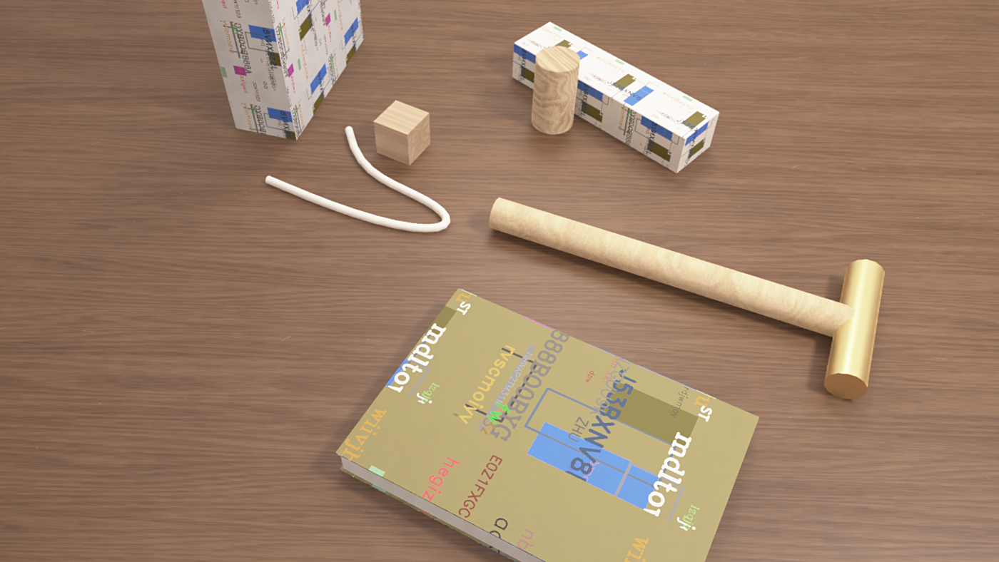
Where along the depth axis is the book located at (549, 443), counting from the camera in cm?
51.2 centimetres
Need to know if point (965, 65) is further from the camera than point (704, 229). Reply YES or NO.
YES
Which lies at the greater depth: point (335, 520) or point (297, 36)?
Point (297, 36)
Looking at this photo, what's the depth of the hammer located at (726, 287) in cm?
59.9 centimetres
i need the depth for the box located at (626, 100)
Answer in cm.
71.1 centimetres
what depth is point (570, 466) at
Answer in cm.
50.2 centimetres
